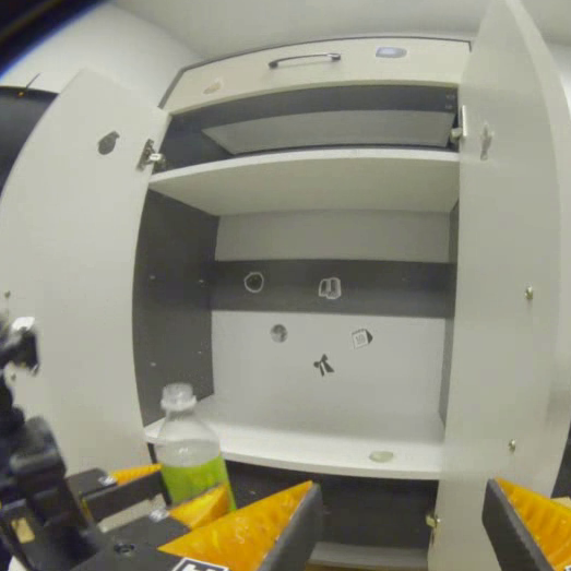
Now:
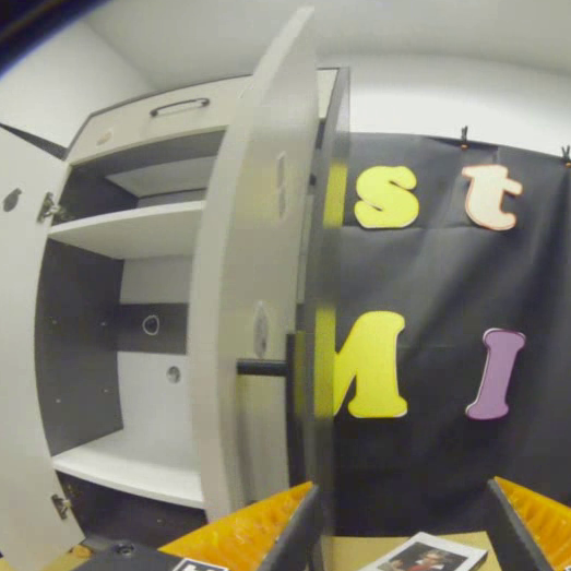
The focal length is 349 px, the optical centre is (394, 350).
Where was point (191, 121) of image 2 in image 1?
[322, 74]
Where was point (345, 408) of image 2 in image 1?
hidden
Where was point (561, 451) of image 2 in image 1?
out of view
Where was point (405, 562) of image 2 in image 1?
hidden
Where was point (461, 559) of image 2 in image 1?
hidden
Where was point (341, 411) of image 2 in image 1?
hidden
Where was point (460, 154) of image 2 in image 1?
hidden
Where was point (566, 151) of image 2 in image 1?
out of view
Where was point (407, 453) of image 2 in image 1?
hidden
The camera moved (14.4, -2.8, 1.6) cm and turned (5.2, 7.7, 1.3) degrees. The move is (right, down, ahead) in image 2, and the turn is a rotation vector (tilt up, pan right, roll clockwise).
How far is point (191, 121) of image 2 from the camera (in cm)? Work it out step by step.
Match in image 1: (322, 74)
Lens distortion: too large to triangulate
Depth by eye: about 34.3 cm
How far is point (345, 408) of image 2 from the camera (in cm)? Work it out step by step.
Match in image 1: hidden, so can't triangulate
Depth by eye: about 94.5 cm
